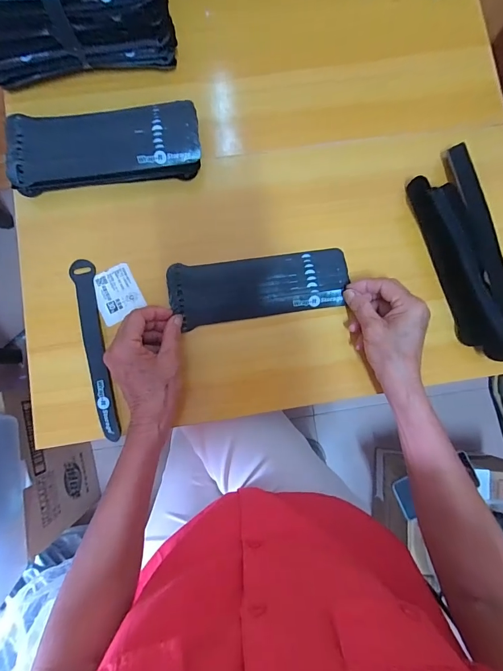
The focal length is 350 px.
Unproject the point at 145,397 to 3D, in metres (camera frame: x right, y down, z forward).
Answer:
(-0.099, 0.057, 0.323)

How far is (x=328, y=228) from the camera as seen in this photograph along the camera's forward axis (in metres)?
0.423

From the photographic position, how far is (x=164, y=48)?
396mm

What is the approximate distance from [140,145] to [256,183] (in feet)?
0.450

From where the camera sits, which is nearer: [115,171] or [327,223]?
[115,171]

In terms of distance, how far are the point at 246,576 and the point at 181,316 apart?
0.249 meters

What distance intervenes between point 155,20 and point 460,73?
1.226 feet

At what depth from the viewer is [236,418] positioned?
0.417 metres

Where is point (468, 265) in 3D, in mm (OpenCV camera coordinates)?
(230, -74, 369)

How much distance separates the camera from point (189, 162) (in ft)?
1.265

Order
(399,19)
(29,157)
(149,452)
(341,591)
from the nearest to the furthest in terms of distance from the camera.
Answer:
(341,591) → (149,452) → (29,157) → (399,19)

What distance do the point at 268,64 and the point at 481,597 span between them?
639mm

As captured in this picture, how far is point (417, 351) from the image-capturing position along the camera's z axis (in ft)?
1.110

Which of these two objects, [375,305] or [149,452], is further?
[375,305]

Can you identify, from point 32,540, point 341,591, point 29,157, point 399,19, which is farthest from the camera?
point 32,540

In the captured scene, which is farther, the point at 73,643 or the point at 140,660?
the point at 73,643

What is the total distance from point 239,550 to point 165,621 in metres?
0.102

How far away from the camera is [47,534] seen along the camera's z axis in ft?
2.041

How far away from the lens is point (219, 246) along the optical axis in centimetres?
43.3

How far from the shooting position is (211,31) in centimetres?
44.1

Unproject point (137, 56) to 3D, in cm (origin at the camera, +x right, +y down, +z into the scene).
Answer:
(-13.0, -31.8, 39.8)

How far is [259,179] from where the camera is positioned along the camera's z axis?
16.68 inches

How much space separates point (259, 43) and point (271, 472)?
1.813 ft
